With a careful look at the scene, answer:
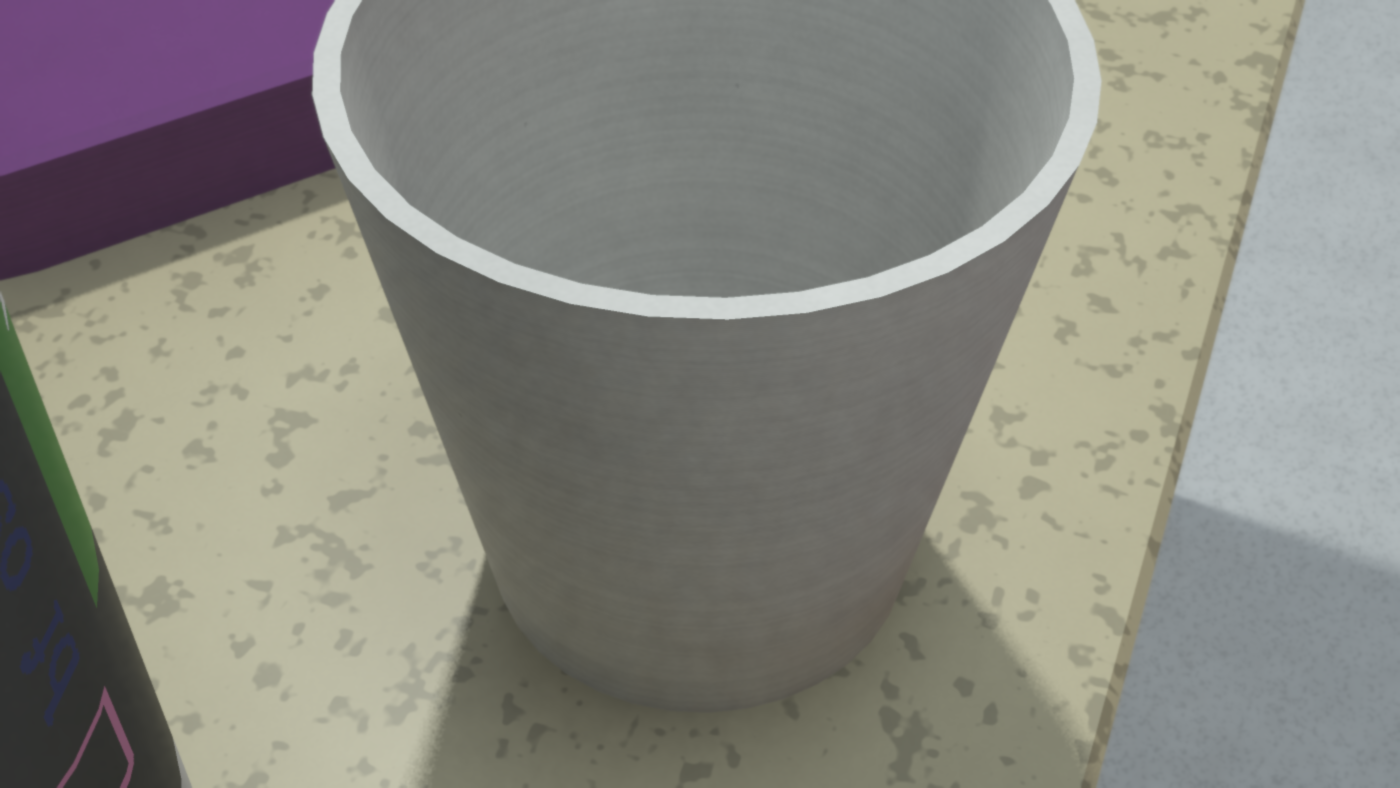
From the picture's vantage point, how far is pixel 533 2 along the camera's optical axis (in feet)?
0.763

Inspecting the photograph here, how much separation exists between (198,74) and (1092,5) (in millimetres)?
181

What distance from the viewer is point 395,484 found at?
0.890 ft

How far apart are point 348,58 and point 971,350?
0.078 meters

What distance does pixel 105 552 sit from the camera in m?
0.262

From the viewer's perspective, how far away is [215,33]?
1.138ft

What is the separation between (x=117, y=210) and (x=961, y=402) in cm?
16.8

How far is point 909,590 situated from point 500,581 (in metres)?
0.061

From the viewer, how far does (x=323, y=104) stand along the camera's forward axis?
0.628ft

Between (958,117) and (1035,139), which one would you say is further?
(958,117)

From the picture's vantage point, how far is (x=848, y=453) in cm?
19.5

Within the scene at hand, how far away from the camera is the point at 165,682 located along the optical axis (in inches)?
9.69

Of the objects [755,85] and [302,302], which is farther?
[302,302]

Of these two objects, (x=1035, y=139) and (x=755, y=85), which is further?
(x=755, y=85)

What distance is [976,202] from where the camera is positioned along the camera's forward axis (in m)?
0.228

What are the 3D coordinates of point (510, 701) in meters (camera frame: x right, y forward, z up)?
(-0.026, 0.244, -0.043)

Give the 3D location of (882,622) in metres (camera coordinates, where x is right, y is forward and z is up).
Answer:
(0.026, 0.252, -0.033)
